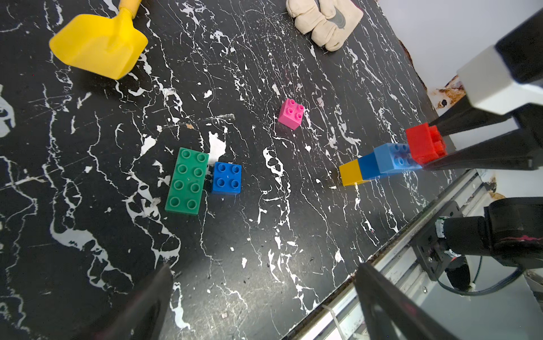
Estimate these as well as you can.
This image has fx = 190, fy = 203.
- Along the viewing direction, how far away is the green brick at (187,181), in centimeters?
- Approx. 19.6 cm
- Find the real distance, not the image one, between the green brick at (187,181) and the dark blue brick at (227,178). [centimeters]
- Approx. 4.2 cm
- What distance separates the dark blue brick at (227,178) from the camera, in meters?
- Approx. 0.215 m
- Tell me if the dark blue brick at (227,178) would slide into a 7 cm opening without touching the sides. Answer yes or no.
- Yes
